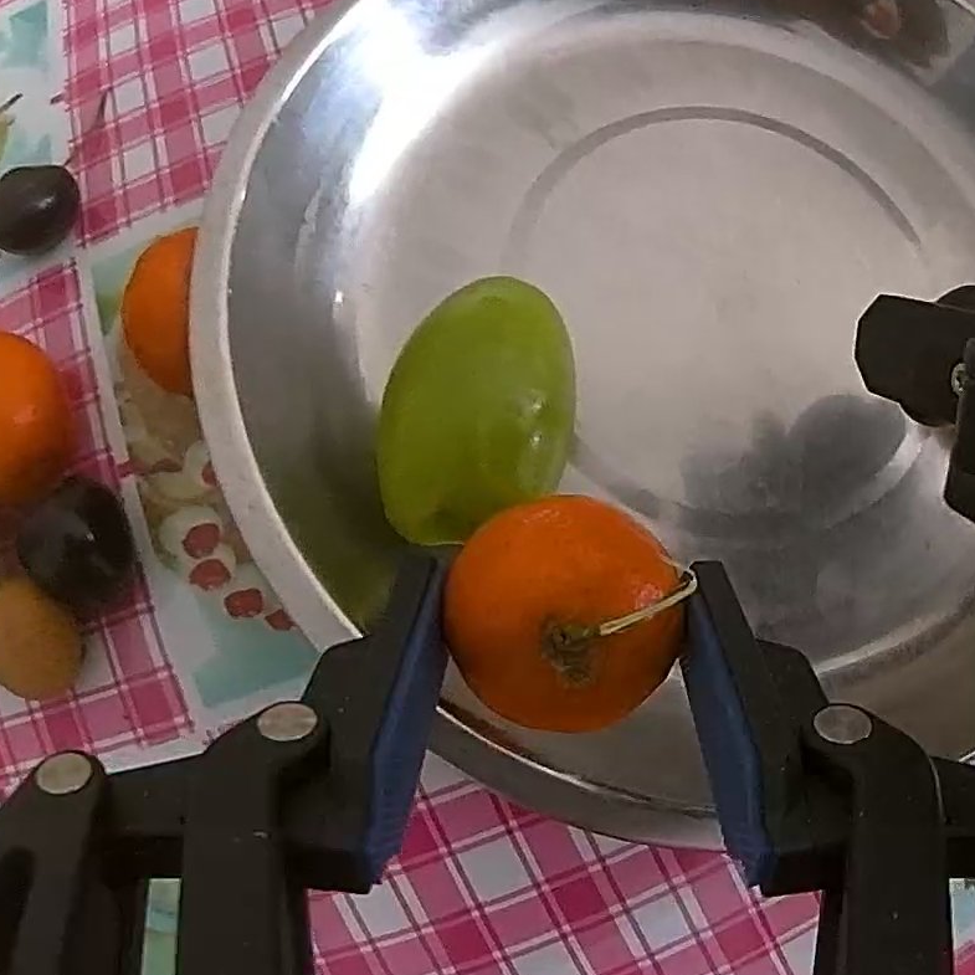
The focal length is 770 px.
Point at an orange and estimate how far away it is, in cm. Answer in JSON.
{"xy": [558, 565], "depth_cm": 10.5}
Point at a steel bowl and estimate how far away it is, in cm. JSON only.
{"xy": [717, 122], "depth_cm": 20.0}
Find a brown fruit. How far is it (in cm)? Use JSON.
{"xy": [27, 643], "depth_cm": 12.5}
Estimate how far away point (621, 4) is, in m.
0.20
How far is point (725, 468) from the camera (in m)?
0.17
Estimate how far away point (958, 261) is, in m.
0.19
